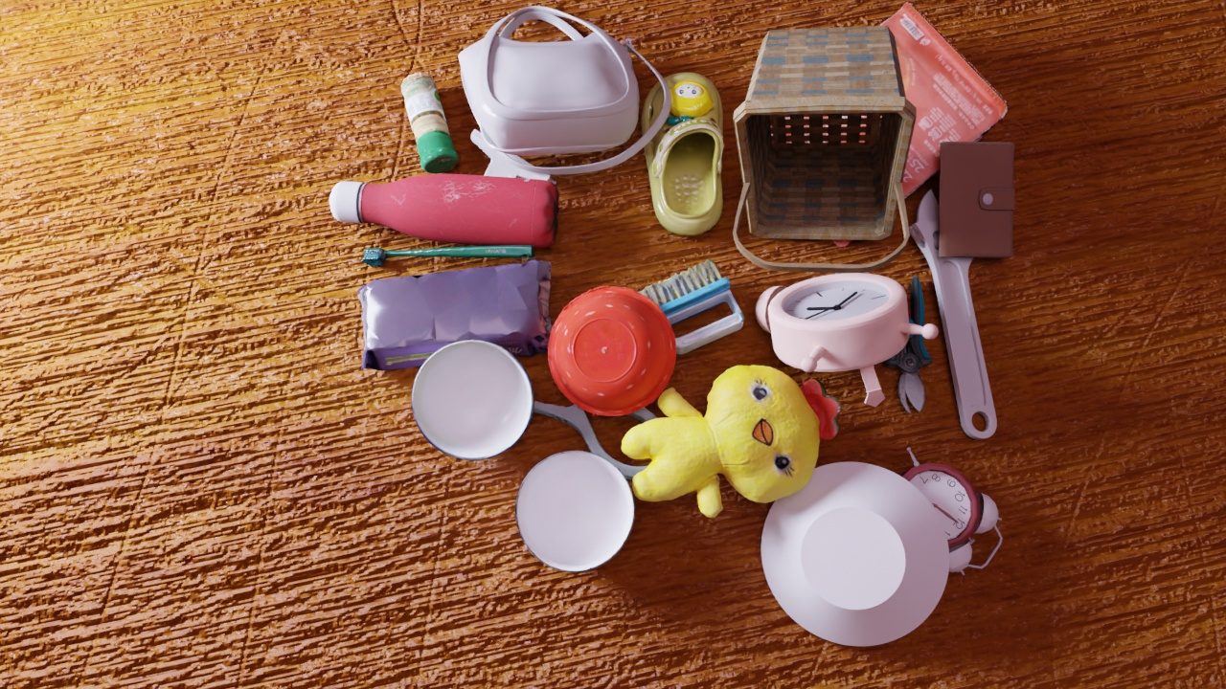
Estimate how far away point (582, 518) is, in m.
0.820
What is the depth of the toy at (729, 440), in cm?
85.1
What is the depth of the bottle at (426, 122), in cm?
97.3
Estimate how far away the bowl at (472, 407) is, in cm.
87.4
